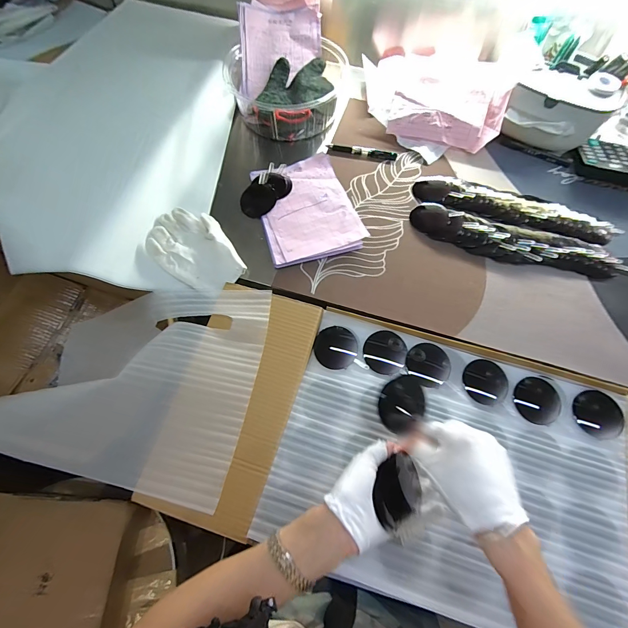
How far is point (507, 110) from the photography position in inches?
23.55

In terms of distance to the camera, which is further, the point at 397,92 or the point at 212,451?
the point at 397,92

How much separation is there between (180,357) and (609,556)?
0.595 meters

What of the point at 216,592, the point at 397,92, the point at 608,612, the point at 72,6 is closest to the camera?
the point at 216,592

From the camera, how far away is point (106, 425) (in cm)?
43.0

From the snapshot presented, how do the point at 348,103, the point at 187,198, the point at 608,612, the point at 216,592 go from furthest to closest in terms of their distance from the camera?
the point at 348,103 > the point at 187,198 > the point at 608,612 > the point at 216,592

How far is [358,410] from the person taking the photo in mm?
455

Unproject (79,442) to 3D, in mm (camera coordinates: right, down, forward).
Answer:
(-304, 166, 422)

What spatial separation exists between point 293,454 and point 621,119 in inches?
35.15

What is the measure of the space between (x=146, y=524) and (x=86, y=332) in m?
0.464

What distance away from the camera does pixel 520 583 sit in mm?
260

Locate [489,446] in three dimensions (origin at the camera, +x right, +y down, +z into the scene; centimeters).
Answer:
(17.1, 13.0, 31.9)

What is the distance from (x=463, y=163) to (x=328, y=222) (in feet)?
1.020

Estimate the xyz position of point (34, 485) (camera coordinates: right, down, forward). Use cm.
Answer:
(-62.2, 38.2, 72.5)

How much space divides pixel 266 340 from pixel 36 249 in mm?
428

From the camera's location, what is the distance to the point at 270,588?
0.304 meters

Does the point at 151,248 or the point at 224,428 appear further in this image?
the point at 151,248

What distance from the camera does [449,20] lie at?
730 millimetres

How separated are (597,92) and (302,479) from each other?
31.73 inches

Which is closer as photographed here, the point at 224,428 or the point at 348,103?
the point at 224,428

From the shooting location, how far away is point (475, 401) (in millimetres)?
461

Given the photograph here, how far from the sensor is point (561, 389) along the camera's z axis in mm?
467

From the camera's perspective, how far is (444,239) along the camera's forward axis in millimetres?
552
